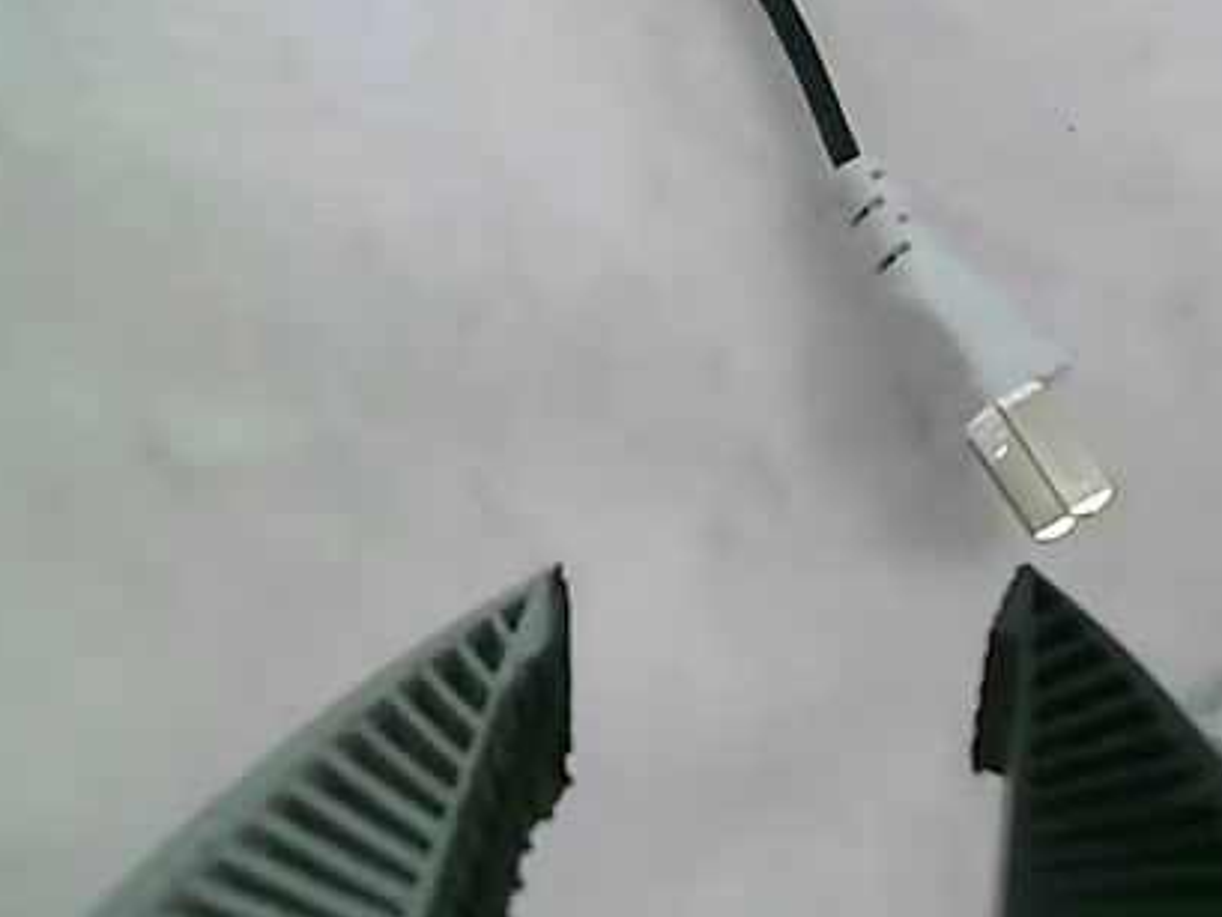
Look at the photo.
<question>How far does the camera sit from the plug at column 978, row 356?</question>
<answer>6.2 in</answer>
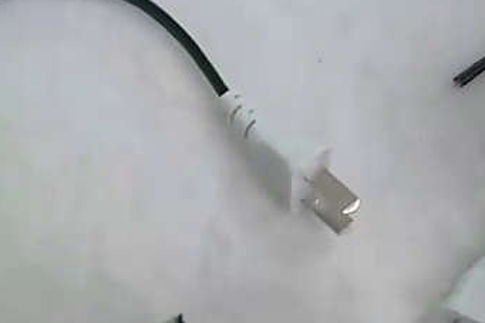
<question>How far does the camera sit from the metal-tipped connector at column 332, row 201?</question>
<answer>6.6 in</answer>
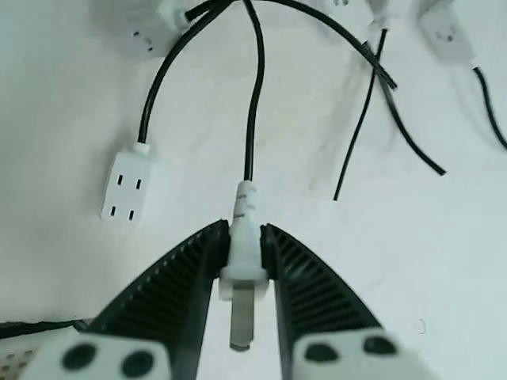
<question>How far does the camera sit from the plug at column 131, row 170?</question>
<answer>9.9 in</answer>
